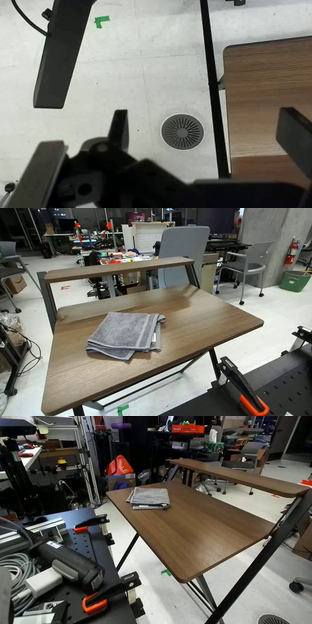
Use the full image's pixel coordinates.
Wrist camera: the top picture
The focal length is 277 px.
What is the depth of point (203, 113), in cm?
158.0
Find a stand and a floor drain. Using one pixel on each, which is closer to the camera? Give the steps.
Stand: pixel (66, 32), depth ≈ 28.9 cm
Floor drain: pixel (182, 131), depth ≈ 163.2 cm
Compare the depths: 28.9 < 163.2
Closer: stand
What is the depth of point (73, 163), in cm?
11.3
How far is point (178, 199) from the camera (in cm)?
8.2
